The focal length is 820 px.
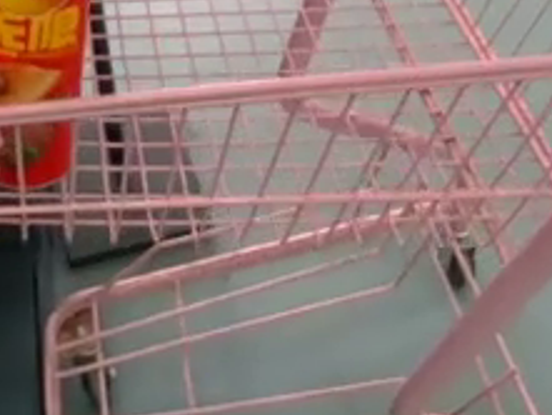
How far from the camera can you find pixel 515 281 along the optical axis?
1.724ft

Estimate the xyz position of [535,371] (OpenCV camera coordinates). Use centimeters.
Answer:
(34.2, 21.6, 116.8)

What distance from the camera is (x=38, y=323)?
995mm

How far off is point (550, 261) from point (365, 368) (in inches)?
24.70

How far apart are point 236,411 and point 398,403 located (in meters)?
0.414

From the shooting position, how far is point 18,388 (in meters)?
0.947

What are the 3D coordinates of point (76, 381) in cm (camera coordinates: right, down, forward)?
(-24.5, 21.1, 99.5)

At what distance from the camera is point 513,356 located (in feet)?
3.863

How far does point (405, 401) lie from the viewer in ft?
2.120

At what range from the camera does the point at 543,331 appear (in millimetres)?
1207

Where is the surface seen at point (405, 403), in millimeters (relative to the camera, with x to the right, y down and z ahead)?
(94, 147, 649)

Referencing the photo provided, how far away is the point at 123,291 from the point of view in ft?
3.432

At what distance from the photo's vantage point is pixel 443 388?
62.5 centimetres

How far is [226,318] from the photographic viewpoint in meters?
1.131
